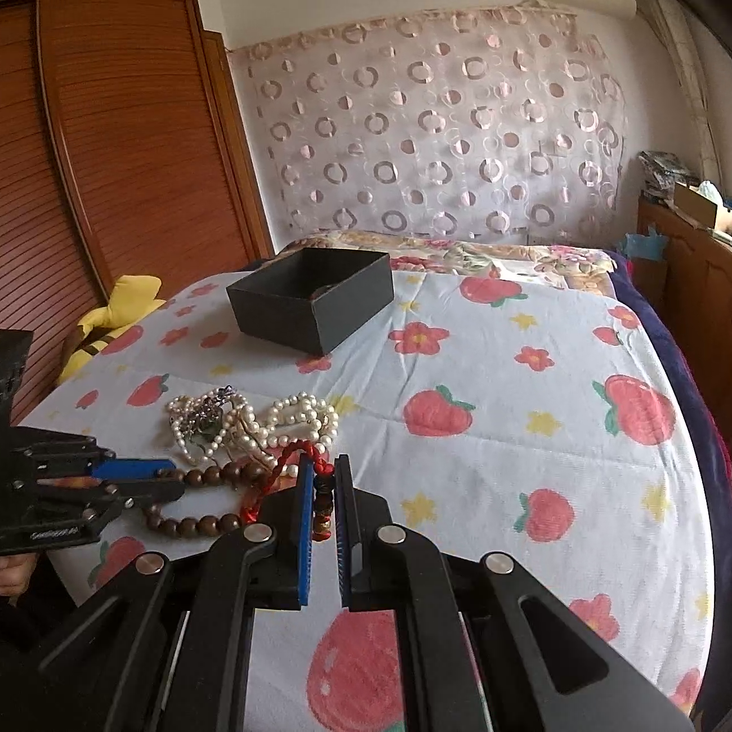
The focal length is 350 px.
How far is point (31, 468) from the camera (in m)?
0.160
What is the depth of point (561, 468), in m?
0.172
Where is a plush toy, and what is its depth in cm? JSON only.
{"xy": [133, 293], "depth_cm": 71.1}
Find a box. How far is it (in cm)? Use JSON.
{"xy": [302, 303], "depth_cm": 28.3}
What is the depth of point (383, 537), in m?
0.077
